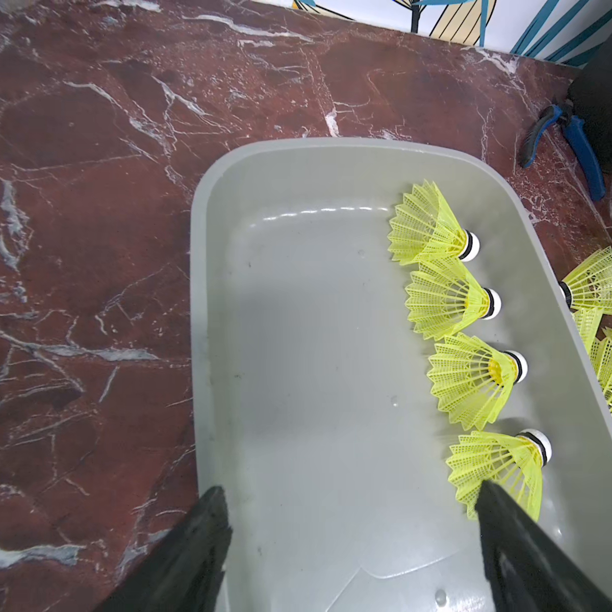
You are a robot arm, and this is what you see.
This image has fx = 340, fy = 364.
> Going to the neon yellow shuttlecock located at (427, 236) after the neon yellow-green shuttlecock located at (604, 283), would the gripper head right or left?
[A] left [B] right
A
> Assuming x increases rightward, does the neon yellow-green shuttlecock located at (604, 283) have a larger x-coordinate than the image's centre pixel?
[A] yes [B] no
A
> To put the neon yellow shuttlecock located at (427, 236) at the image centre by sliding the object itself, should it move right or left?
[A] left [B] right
A
